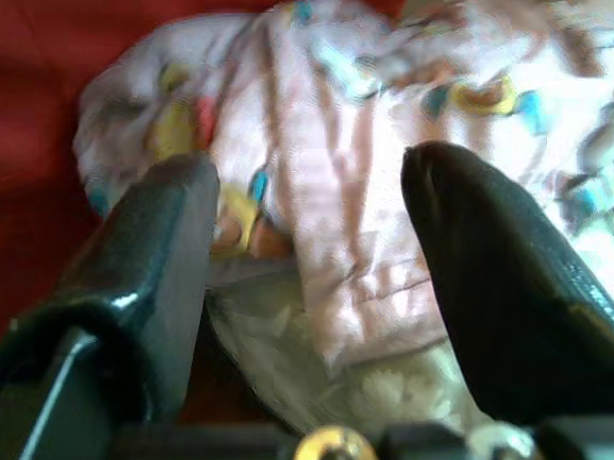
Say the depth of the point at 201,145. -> ~15.6 in
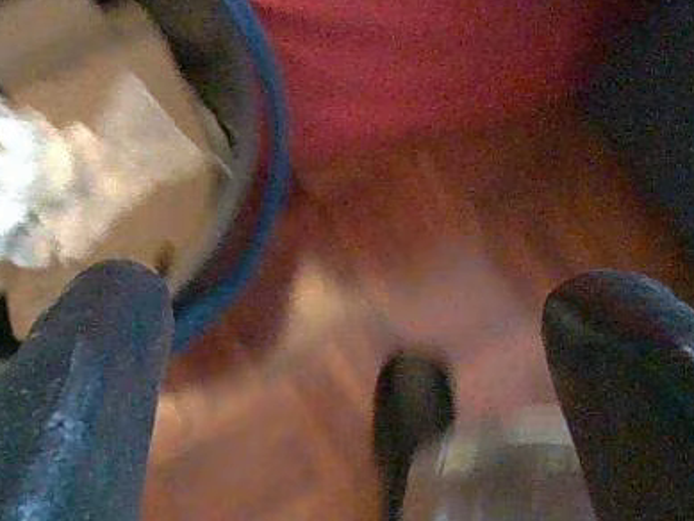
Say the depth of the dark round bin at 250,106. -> ~18.2 in
